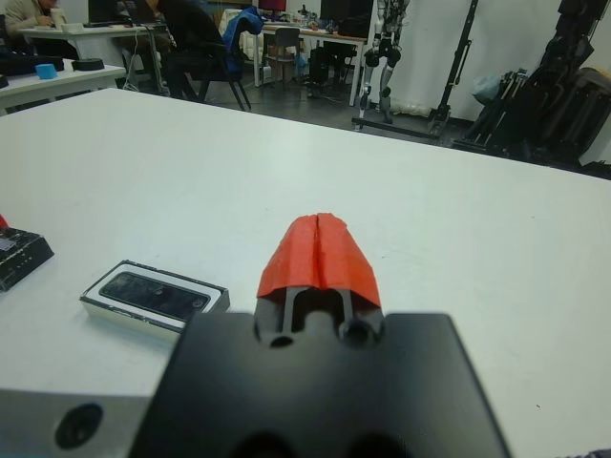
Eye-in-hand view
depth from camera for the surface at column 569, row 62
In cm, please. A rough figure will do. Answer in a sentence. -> The range from the camera to the surface at column 569, row 62 is 146 cm.
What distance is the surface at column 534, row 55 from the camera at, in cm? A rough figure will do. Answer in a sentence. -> Relative to the camera, the surface at column 534, row 55 sits at a depth of 248 cm.
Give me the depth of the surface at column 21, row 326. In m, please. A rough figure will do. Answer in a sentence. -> The z-distance from the camera to the surface at column 21, row 326 is 0.23 m.
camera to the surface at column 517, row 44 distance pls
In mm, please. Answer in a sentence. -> The depth of the surface at column 517, row 44 is 2484 mm.
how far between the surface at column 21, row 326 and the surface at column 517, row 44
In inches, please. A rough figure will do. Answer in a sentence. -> distance from the surface at column 21, row 326 to the surface at column 517, row 44 is roughly 141 in
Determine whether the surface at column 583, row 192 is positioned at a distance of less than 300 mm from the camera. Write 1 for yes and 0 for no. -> 0
